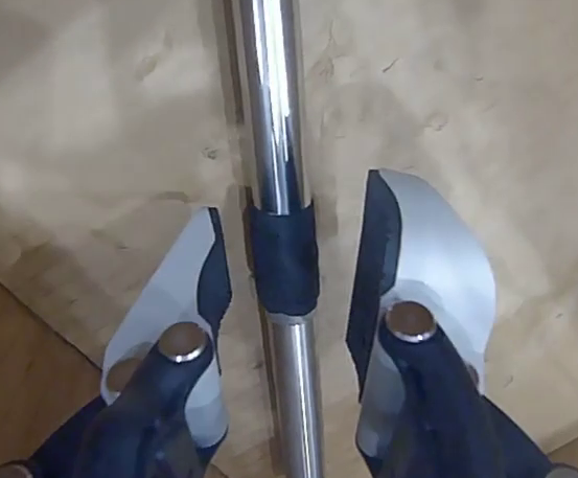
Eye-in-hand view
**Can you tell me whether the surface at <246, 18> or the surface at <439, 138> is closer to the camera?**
the surface at <246, 18>

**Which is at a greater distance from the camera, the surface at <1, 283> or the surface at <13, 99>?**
the surface at <1, 283>

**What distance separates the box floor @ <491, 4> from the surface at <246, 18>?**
2.9 inches

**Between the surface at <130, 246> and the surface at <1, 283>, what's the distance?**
1.8 inches

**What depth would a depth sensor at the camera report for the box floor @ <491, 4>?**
5.5 inches

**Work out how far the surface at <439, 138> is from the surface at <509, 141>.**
1.0 inches

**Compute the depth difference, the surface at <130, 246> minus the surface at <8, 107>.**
1.0 inches

